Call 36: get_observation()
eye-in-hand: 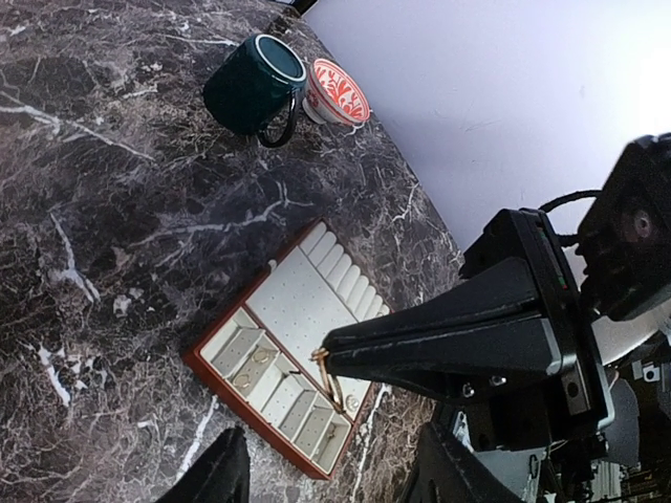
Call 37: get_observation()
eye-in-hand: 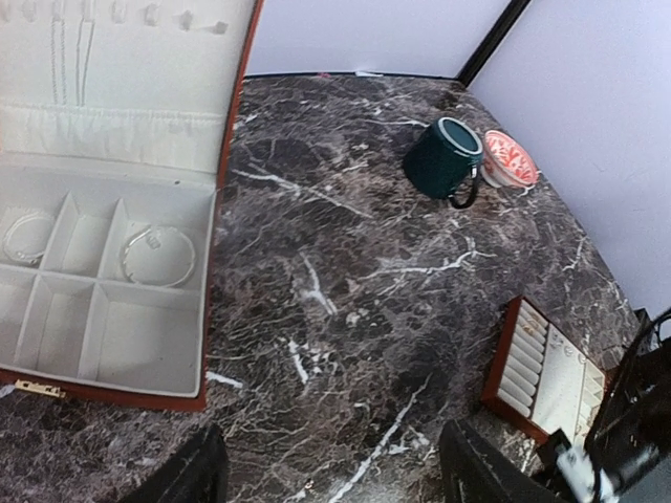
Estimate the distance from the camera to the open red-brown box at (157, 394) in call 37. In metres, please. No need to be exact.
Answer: 0.19
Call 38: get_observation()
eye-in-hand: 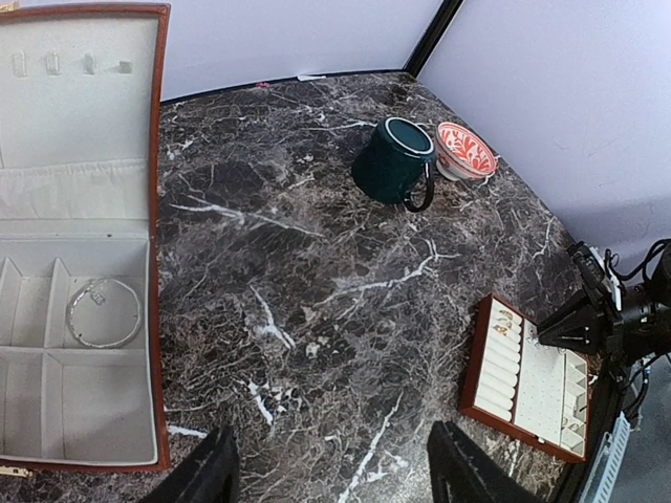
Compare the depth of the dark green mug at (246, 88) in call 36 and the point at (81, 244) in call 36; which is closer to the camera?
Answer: point at (81, 244) in call 36
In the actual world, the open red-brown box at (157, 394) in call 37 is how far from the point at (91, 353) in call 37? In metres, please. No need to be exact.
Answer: 0.07
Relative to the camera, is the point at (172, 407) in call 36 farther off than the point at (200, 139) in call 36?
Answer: no
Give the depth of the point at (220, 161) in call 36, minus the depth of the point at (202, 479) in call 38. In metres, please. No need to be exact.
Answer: 0.28
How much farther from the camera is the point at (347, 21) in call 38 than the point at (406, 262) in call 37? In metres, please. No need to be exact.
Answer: 0.16
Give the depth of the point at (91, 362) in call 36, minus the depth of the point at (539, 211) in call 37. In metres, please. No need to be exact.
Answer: -0.40
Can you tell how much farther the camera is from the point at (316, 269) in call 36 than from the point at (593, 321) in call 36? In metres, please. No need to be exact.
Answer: 0.23
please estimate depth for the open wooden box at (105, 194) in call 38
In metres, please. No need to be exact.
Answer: 0.24
